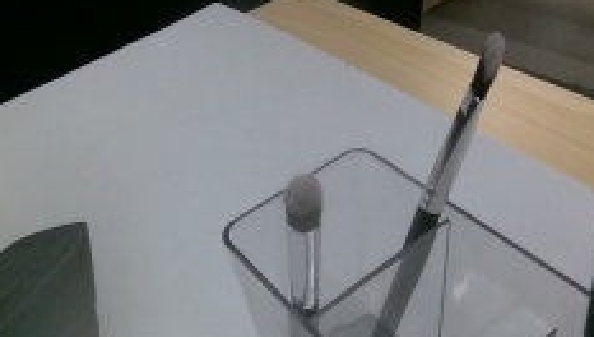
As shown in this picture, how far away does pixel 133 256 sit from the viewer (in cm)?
31.2

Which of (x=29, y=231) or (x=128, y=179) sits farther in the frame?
(x=128, y=179)

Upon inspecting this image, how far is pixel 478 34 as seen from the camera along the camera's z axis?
1718 mm

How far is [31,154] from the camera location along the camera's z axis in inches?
15.93

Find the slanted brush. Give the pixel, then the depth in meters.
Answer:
[424,228], 0.171 meters

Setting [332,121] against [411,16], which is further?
[411,16]

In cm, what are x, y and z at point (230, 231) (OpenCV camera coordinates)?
(-2.1, 2.0, 17.4)

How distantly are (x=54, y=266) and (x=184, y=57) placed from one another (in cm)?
42.3

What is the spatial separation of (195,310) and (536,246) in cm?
17.4

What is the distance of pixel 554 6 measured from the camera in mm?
1770

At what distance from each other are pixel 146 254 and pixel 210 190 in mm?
58

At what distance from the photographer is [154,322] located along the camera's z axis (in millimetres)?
273

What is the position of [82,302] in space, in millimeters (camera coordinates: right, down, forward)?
(-34, 21, 85)

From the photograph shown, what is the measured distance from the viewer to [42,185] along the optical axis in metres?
0.376

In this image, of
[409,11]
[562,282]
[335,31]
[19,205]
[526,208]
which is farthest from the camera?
[409,11]

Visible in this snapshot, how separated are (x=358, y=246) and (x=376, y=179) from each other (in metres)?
0.037

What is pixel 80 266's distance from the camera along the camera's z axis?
8.5cm

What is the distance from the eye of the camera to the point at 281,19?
22.06 inches
